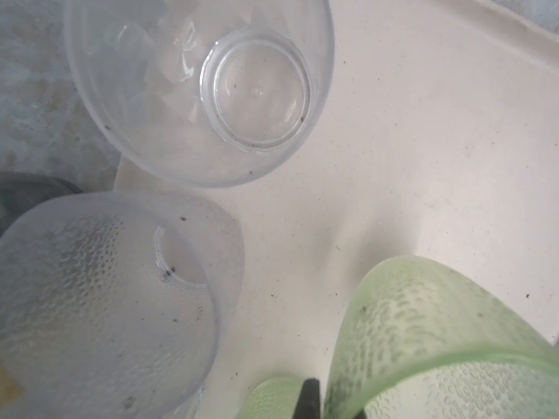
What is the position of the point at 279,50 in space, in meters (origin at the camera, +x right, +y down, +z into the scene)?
(0.001, -0.075, 0.163)

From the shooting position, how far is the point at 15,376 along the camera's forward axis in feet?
0.387

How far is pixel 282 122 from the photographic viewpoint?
169 millimetres

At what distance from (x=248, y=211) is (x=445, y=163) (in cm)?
11.1

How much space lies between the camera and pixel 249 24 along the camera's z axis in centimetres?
16.3

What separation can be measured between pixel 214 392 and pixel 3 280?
0.434 feet

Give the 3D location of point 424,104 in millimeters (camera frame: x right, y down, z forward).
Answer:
(76, -52, 155)

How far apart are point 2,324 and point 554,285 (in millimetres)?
250

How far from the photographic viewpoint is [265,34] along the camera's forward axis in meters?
0.163

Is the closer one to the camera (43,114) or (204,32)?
(204,32)

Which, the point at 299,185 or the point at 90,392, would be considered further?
the point at 299,185

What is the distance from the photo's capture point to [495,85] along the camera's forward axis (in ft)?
0.481

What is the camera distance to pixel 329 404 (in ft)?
0.257

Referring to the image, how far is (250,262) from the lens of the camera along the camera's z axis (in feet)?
0.607

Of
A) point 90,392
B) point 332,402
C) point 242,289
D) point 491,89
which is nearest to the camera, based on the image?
point 332,402

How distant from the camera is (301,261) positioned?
0.180 meters

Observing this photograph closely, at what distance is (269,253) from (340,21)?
4.72 inches

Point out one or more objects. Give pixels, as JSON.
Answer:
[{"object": "pale green tumbler", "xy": [475, 412]}]
